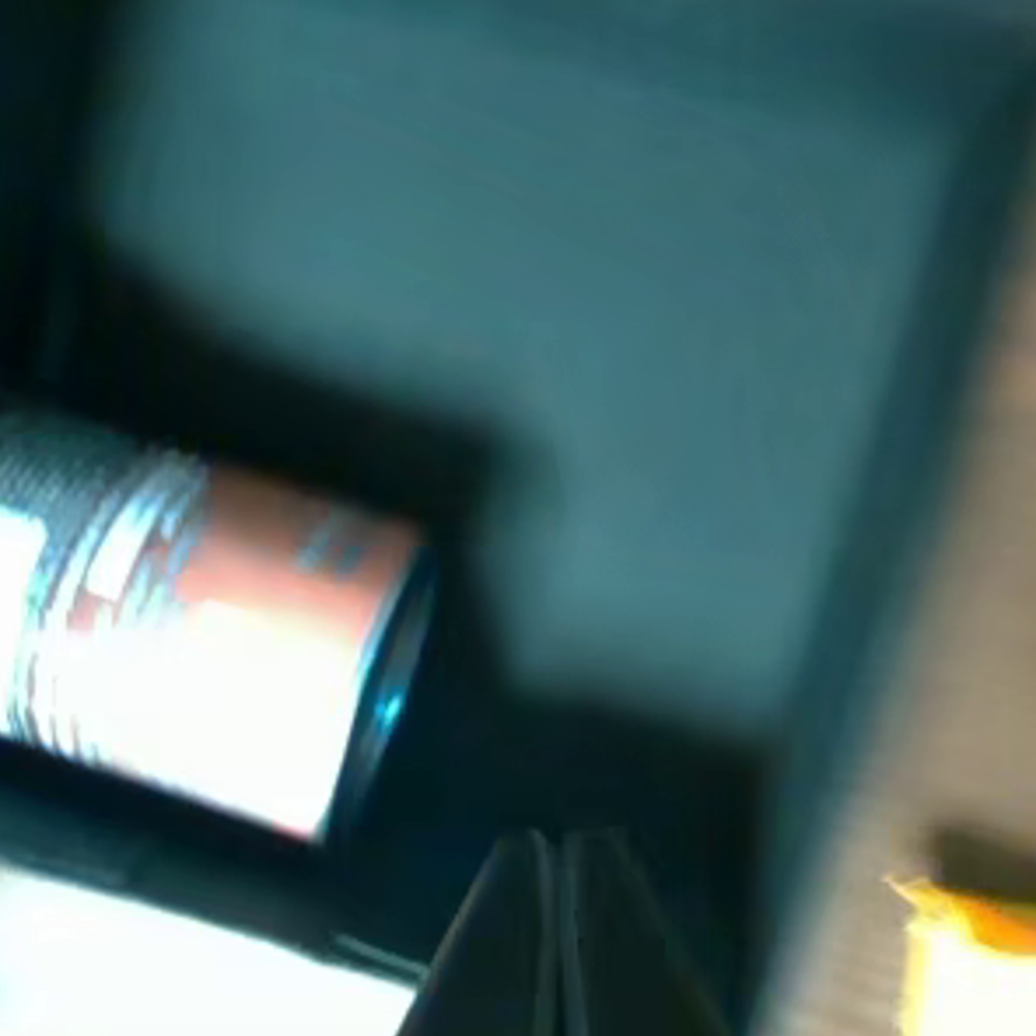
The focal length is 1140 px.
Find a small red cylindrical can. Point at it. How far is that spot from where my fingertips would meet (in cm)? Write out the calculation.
Where the fingertips would meet: at (540, 915), depth ≈ 9.5 cm
Small red cylindrical can: at (99, 593), depth ≈ 20.8 cm
Forward = object depth − fingertip depth = 20.8 − 9.5 = 11.3 cm
Right of the fingertips ≈ -8.1 cm
Down from the fingertips ≈ -1.7 cm
Total distance = √(forward² + right² + down²) = √(11.3² + (-8.1)² + (-1.7)²) = 14.0 cm
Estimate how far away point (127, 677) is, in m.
0.207
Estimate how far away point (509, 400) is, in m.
0.263
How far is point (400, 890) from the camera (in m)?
0.232
